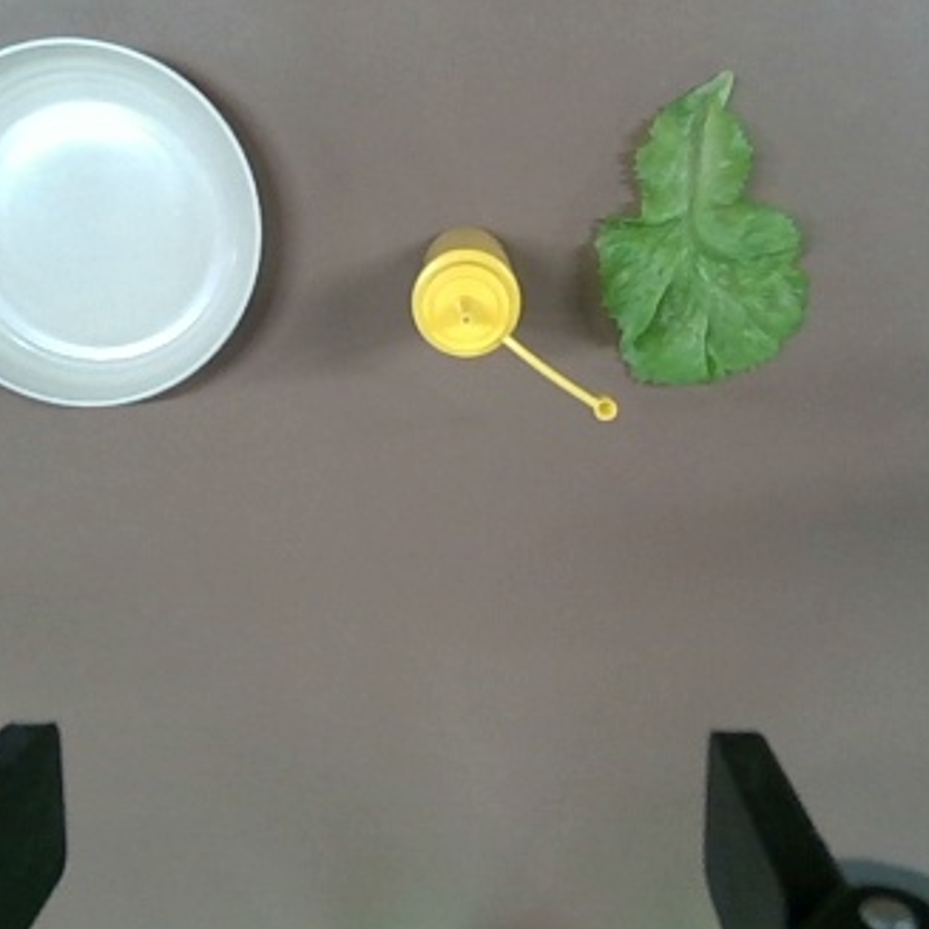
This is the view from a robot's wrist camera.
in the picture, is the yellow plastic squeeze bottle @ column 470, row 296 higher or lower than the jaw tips Higher
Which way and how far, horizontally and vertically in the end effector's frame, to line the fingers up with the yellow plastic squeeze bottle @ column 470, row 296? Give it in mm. Right 15 mm, up 49 mm
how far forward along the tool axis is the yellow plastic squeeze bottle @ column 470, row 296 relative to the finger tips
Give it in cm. 31.3 cm
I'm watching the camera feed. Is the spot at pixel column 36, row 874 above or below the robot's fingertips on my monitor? Below
